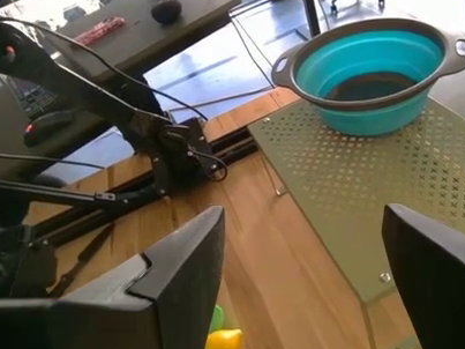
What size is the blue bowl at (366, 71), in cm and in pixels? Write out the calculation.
True size ~ 19.7 cm
Edge pixels: (313, 103), (459, 33)
Size in the image = sqrt((459 - 313)**2 + (103 - 33)**2) = 162 px
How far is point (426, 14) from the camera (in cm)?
279.7
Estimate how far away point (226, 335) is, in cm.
45.9
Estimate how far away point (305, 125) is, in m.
0.53
